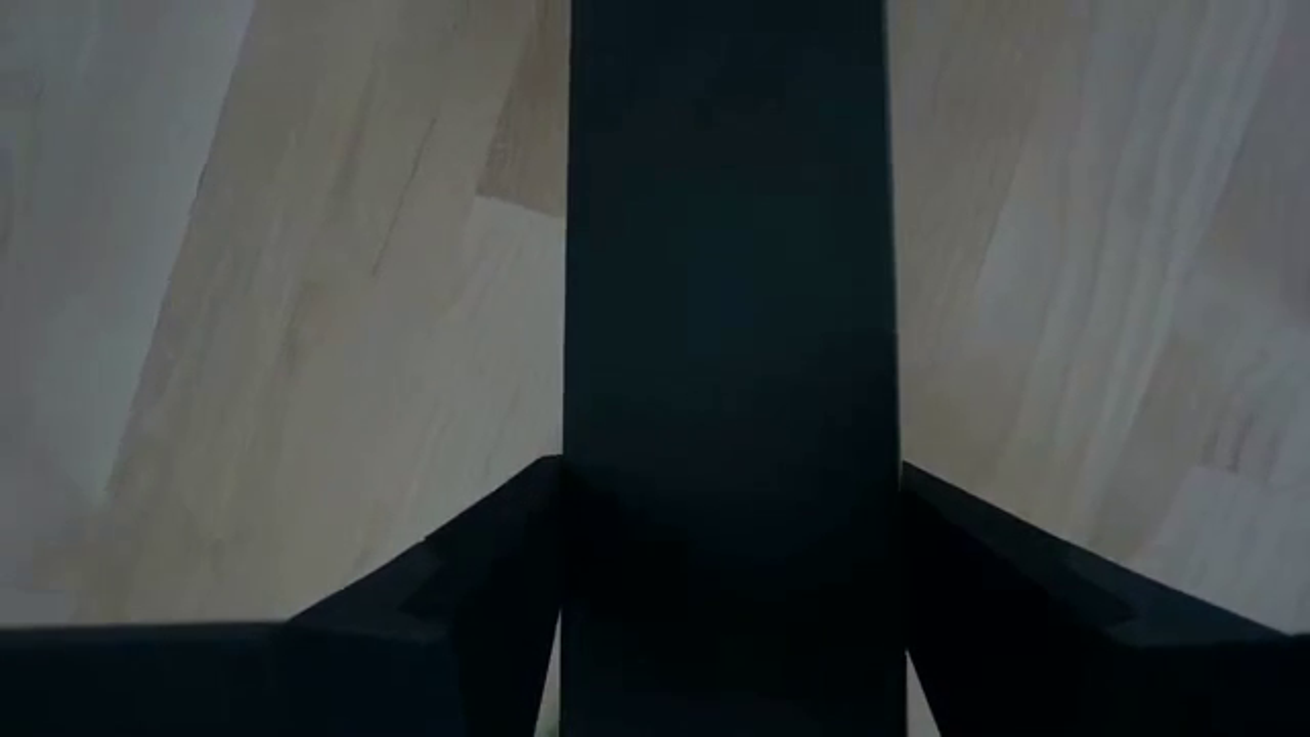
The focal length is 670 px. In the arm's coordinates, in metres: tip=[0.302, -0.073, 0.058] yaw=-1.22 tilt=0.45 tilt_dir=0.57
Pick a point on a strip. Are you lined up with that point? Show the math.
Strip: pixel (729, 308)
Spot straight below the gripper: (724, 484)
Offset right in the picture ≈ 0.001 m
Offset up in the picture ≈ 0.026 m
Picture right, in the arm's axes = (cos(yaw), sin(yaw)) = (cos(-1.22), sin(-1.22)) = (0.344, -0.939)
Picture up, in the arm's axes = (-sin(yaw), cos(yaw)) = (0.939, 0.344)
Move = offset right * picture right + offset up * picture up = 0.001 * (0.344, -0.939) + 0.026 * (0.939, 0.344) = (0.025, 0.008) m
Target = tip + move = (0.302, -0.073) + (0.025, 0.008) = (0.327, -0.065) m
Distance to move = sqrt(0.025^2 + 0.008^2) = 0.026 m
Lined up (within 0.02 m)? 0.026 >= 0.02, so no
